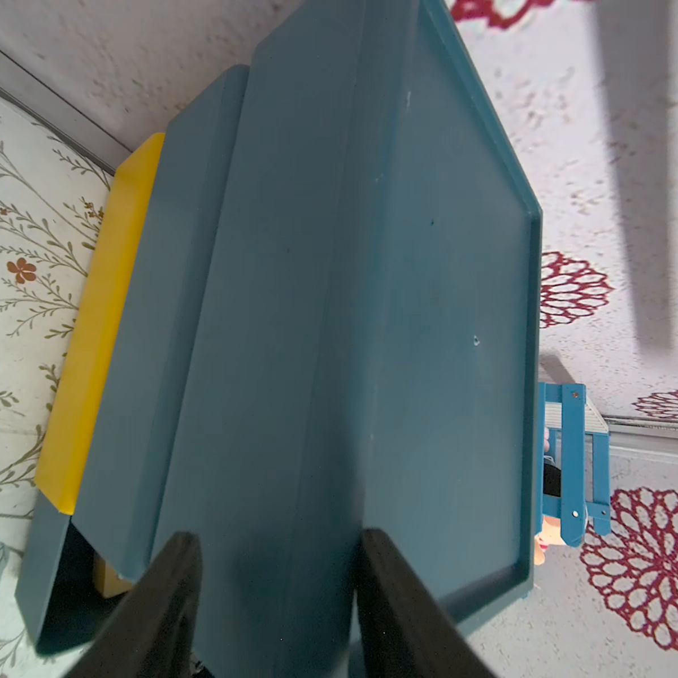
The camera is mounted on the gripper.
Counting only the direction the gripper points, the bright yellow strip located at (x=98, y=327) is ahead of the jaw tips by 0.12 meters.
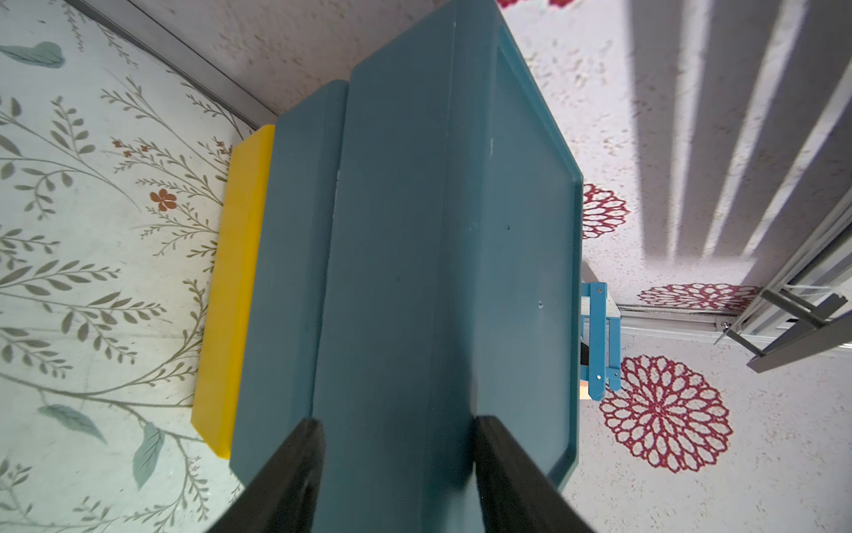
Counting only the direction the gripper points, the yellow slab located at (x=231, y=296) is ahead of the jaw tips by 0.10 meters.
